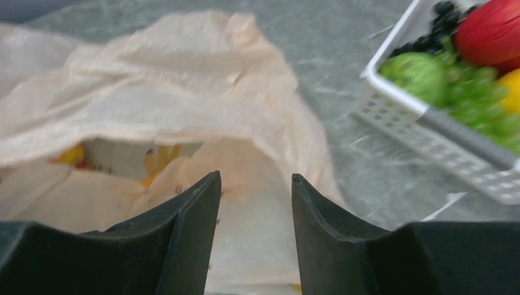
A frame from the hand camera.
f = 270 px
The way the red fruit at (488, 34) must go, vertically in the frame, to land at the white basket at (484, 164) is down.
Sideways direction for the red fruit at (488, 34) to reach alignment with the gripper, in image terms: left.
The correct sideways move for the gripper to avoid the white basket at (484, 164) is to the left.
